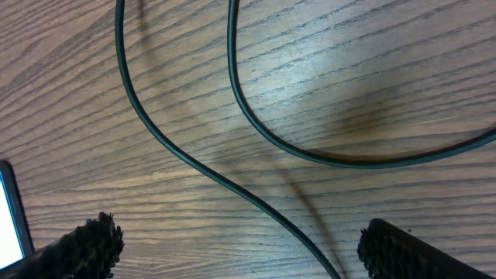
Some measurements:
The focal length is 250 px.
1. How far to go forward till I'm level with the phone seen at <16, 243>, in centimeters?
Still 9.4 centimeters.
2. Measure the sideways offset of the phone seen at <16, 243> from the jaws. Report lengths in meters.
Probably 0.210 meters left.
